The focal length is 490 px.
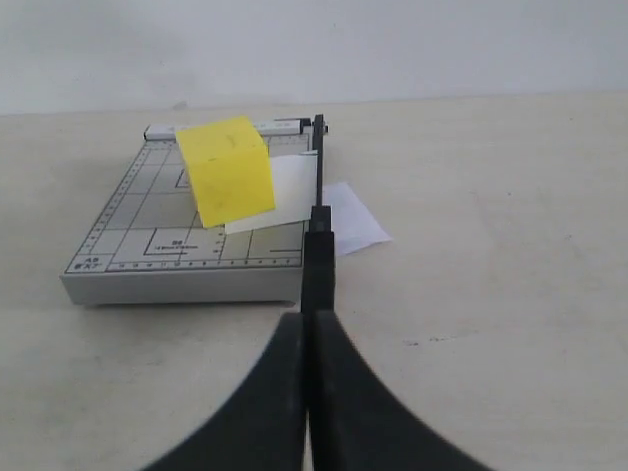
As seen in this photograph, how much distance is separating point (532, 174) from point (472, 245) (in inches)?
5.25

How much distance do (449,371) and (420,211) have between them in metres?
0.172

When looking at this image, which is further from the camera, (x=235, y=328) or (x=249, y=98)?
(x=249, y=98)

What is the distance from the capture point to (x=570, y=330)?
1.114ft

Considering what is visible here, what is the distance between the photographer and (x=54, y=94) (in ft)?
2.160

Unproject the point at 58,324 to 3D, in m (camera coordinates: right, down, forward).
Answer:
(-0.188, 0.065, 0.369)

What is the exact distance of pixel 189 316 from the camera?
0.368m

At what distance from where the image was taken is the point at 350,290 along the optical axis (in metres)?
0.379

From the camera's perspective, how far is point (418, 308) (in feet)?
1.188

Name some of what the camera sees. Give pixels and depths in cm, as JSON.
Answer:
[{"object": "white paper", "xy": [293, 191], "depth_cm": 42.3}, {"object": "yellow cube", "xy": [227, 171], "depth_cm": 36.7}, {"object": "cutter blade", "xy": [319, 161], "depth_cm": 45.3}]

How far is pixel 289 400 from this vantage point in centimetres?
8.0

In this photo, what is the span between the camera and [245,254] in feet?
1.185

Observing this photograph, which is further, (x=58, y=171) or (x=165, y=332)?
(x=58, y=171)

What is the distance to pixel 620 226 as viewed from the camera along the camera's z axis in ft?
1.381

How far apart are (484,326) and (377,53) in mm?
389

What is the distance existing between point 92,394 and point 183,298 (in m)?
0.085

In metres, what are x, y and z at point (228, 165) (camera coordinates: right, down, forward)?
(-0.064, -0.052, 0.364)

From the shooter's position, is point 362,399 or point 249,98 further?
point 249,98
